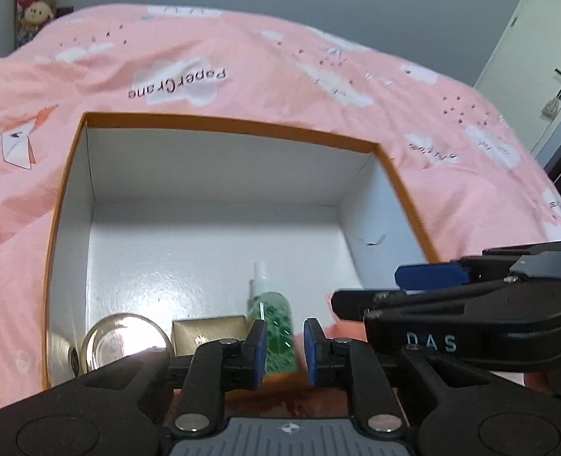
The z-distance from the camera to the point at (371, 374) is 8 cm.
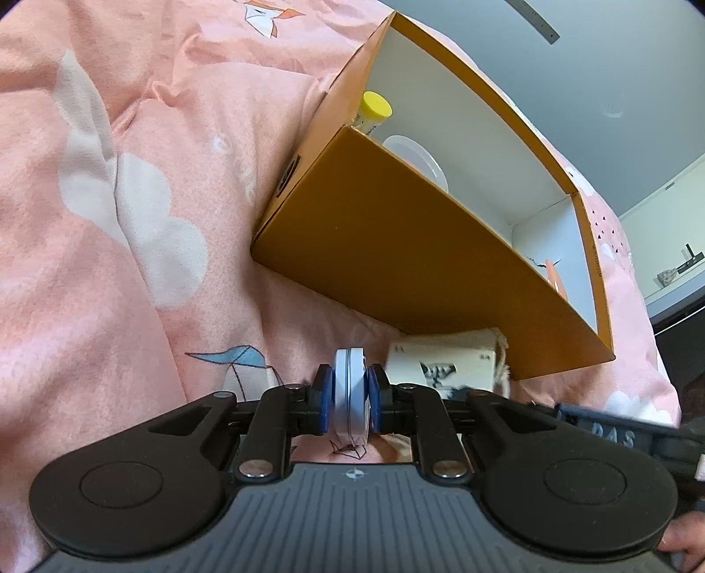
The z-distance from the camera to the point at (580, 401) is 26 cm.
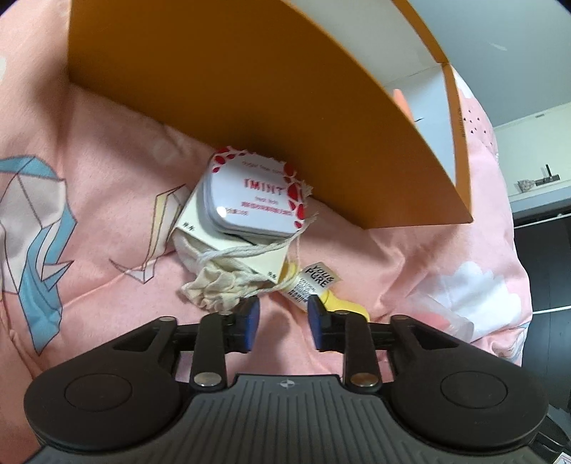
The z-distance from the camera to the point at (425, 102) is 25 cm.
